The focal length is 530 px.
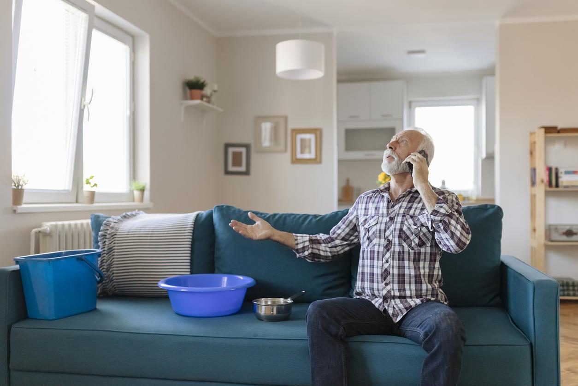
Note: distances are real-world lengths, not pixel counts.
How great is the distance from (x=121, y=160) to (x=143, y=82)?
0.66 meters

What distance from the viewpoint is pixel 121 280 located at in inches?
98.0

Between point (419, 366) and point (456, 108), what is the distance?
619 centimetres

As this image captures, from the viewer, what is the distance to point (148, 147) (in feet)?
14.1

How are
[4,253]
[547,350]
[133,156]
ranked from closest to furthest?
[547,350]
[4,253]
[133,156]

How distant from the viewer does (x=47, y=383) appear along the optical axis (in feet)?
6.62

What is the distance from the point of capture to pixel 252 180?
18.6ft

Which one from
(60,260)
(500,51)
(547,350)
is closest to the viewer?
(547,350)

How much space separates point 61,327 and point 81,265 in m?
0.30

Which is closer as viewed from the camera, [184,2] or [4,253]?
[4,253]

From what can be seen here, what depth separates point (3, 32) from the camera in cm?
279

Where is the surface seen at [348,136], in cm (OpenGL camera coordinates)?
(81, 77, -724)

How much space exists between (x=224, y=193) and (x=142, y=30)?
82.3 inches

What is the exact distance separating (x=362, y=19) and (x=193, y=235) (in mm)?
3431

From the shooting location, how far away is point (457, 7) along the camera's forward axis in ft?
15.8

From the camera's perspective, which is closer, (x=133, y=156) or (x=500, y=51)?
(x=133, y=156)

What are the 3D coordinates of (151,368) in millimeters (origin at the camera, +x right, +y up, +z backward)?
(-501, -641, -1926)

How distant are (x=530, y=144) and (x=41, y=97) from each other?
4.28 meters

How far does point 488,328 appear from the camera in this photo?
191 cm

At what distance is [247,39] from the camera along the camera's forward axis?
561 cm

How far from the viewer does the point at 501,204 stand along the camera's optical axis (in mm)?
5160

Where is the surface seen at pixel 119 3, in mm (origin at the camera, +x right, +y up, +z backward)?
(-1238, 1379, -3854)
